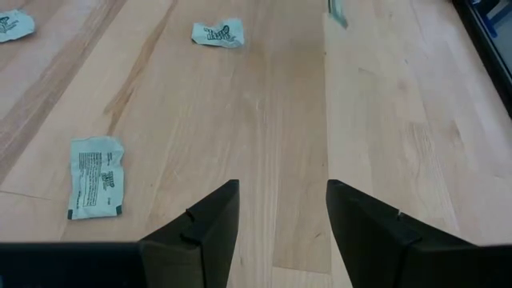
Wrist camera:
The longest visible dimension of the pale green sachet near column 97, row 151 is 5.9cm.
